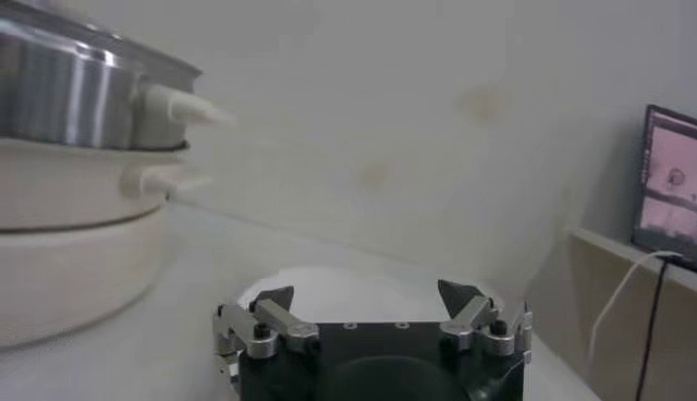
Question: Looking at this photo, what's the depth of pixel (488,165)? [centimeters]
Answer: That's 67.5 centimeters.

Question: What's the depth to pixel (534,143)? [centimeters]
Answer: Maybe 67.5 centimeters.

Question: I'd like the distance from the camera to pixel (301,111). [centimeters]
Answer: I'd say 64.3 centimeters.

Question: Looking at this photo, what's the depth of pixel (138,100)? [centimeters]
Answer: Its depth is about 25.5 centimeters.

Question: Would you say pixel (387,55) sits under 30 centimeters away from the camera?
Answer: no

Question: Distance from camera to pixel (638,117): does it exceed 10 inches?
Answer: yes

